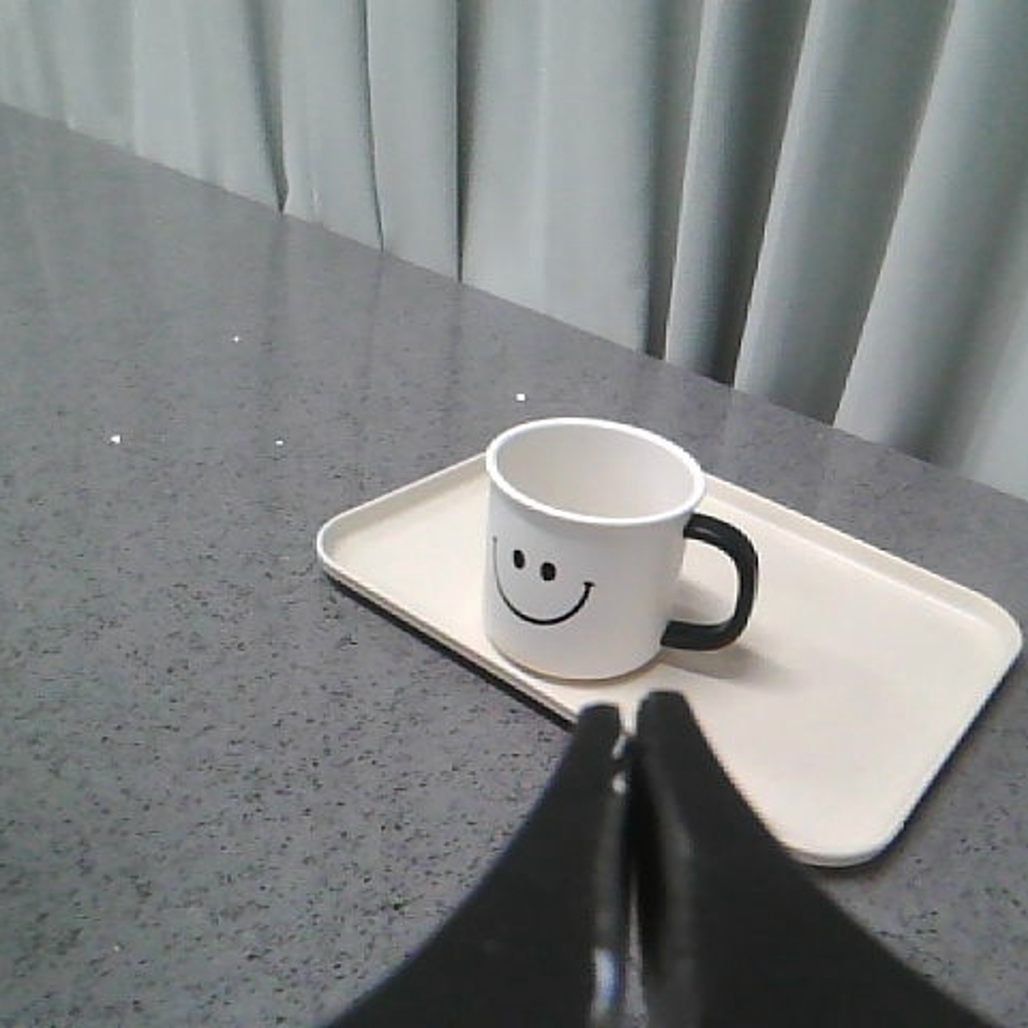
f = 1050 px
**Camera-to-mug @ (x=596, y=497) range? Give it in cm.**
Roughly 49.5 centimeters from the viewpoint.

**will need to grip the mug @ (x=596, y=497), how wide is it
Give it in cm.**
Somewhere near 11.1 centimeters.

